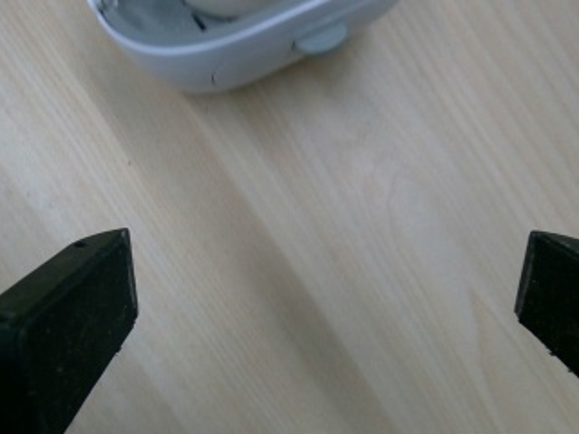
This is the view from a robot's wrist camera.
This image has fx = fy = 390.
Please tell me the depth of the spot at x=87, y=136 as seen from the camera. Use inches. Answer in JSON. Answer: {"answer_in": 6.9}
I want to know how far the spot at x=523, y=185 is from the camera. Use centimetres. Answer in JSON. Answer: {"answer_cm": 20.5}
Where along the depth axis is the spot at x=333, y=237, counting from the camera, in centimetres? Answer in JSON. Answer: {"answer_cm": 19.0}
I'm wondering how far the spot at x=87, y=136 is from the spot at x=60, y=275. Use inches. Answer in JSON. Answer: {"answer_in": 5.1}
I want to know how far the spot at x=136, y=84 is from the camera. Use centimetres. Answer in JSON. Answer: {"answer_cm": 18.0}
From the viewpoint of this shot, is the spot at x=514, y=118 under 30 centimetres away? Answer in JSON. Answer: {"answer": true}
